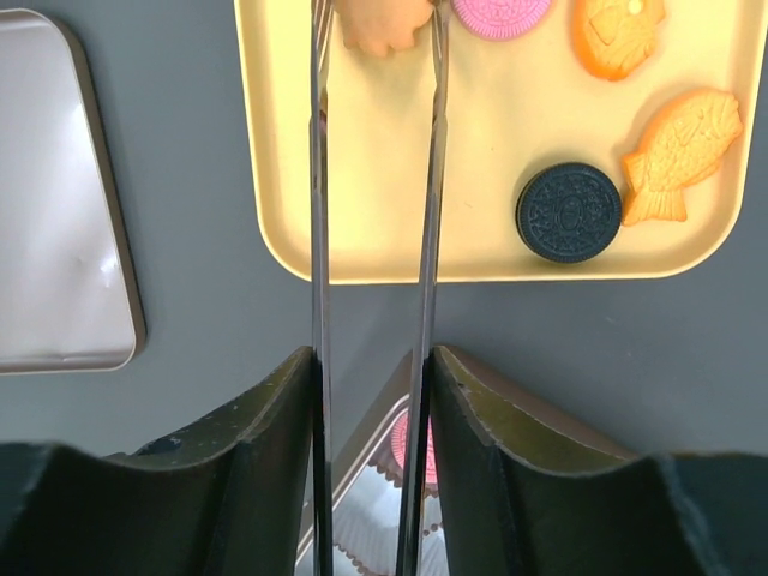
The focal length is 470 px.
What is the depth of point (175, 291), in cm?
26.0
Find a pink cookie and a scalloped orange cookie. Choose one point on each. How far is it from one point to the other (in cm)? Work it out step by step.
Pink cookie: at (502, 23), depth ~ 20.2 cm
Scalloped orange cookie: at (615, 30), depth ~ 18.9 cm
Gap across the image ~ 4.4 cm
Depth gap = 20.2 - 18.9 = 1.3 cm
Distance = sqrt(gap across the image**2 + depth gap**2) = sqrt(4.4**2 + 1.3**2) = 4.6 cm
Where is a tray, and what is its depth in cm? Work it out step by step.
Position in the image: (70, 311)
Opposite edges: (72, 36), (72, 370)
Span in pixels = 370 - 36 = 334 px
Real span ~ 18.2 cm
Depth = focal length * real span / span in pixels = 470 * 18.2 / 334 = 25.6 cm
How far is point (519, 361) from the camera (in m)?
0.250
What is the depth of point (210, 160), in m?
0.238
